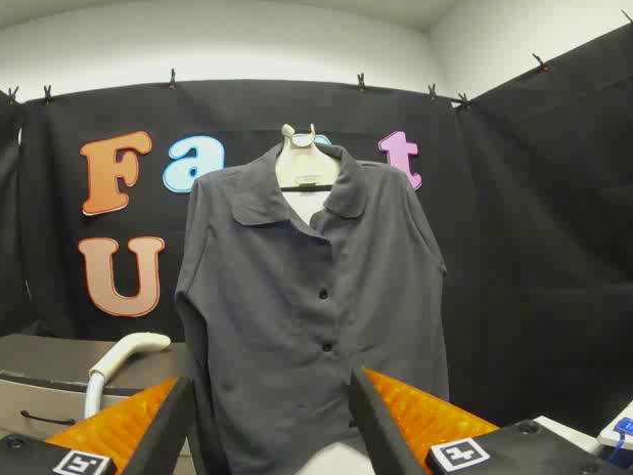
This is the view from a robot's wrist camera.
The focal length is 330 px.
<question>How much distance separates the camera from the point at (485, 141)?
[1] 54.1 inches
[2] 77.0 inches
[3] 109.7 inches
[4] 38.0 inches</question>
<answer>[1]</answer>
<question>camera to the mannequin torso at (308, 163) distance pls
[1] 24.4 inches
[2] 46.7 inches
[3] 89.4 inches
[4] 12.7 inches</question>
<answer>[1]</answer>
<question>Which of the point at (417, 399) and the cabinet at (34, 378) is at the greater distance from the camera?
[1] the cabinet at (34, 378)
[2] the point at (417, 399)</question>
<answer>[1]</answer>
